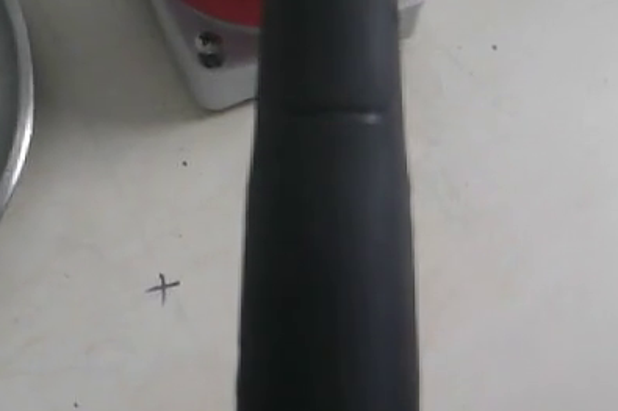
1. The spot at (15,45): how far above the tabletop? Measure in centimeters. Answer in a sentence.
It's 1.6cm up.
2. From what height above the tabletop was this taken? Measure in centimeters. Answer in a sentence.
The camera is at 23.5cm.
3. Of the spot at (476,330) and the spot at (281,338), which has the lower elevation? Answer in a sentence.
The spot at (476,330) is lower.
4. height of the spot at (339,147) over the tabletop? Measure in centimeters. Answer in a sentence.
Its height is 16.4cm.
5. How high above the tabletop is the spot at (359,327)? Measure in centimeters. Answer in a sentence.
Its height is 16.2cm.
